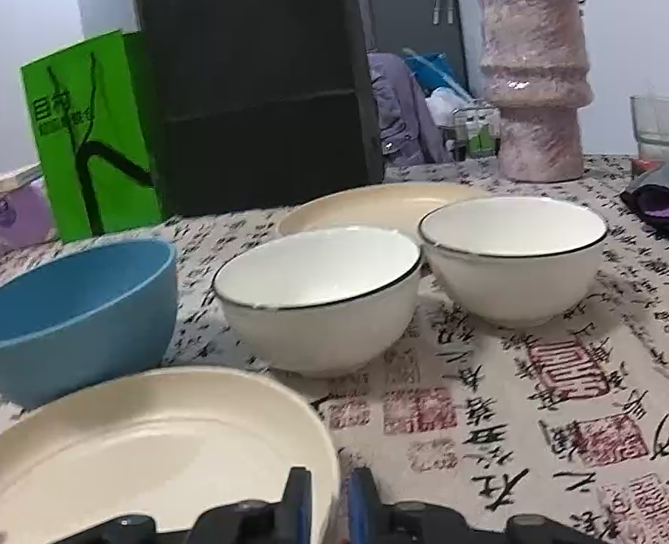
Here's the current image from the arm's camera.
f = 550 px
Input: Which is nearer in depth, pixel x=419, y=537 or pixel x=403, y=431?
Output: Pixel x=419, y=537
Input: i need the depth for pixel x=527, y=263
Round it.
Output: 28 centimeters
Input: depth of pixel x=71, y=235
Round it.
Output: 74 centimeters
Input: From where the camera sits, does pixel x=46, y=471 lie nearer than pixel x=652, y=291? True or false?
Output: True
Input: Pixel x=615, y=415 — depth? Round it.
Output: 24 centimeters
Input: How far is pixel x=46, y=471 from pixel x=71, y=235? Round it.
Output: 60 centimeters
